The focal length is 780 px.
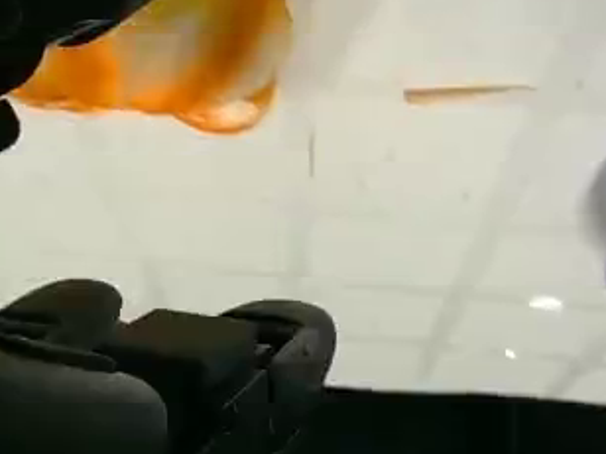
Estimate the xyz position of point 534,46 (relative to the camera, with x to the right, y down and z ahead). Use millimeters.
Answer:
(70, -55, 248)

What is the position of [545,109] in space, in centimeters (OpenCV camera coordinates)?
(8.1, -4.0, 27.7)

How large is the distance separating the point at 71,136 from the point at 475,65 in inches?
6.49

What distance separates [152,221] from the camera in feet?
1.268

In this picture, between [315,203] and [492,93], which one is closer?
[492,93]

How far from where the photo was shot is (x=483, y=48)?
0.821 feet

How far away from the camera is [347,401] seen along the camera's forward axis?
1000 millimetres

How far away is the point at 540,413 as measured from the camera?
3.216 ft

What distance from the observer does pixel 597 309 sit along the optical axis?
0.434 m

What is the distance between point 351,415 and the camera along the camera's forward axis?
0.993 m

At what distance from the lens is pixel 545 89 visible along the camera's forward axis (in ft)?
0.874

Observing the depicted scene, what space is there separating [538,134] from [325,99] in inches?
3.02

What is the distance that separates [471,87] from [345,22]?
0.052m

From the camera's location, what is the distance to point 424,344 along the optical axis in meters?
0.519

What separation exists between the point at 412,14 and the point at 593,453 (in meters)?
0.837

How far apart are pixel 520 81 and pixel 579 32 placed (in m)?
0.027

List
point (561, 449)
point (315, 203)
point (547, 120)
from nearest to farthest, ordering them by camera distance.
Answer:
point (547, 120), point (315, 203), point (561, 449)

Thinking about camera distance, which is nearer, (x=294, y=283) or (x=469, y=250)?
(x=469, y=250)

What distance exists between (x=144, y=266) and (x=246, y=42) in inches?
9.68

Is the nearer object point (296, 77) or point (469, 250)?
point (296, 77)

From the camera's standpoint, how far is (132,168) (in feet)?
1.114

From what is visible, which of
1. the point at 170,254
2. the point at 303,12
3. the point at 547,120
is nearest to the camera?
the point at 303,12

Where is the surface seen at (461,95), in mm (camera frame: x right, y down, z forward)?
(53, -45, 273)
